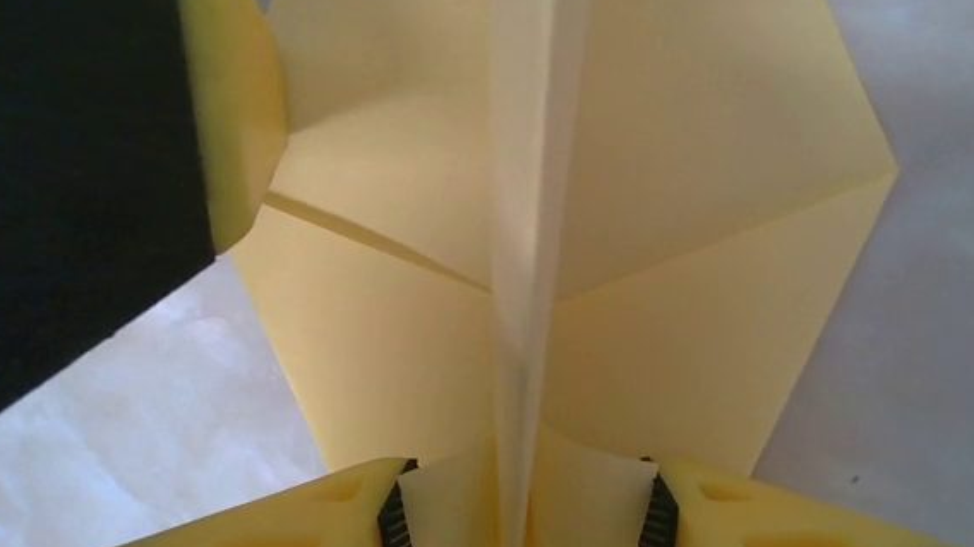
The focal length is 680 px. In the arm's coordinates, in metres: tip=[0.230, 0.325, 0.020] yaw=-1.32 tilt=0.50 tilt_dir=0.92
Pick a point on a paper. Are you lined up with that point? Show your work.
Paper: at (585, 175)
Where the gripper would land: (531, 490)
Offset right in the image: about 0.005 m
Offset up in the image: about 0.043 m
Image right, in the arm's axes = (cos(yaw), sin(yaw)) = (cos(-1.32), sin(-1.32)) = (0.248, -0.969)
Image up, in the arm's axes = (-sin(yaw), cos(yaw)) = (0.969, 0.248)
Move = offset right * image right + offset up * image up = 0.005 * (0.248, -0.969) + 0.043 * (0.969, 0.248) = (0.043, 0.006) m
Target = tip + move = (0.230, 0.325) + (0.043, 0.006) = (0.273, 0.331) m
Distance to move = sqrt(0.043^2 + 0.006^2) = 0.043 m
Lined up (within 0.02 m)? 0.043 >= 0.02, so no
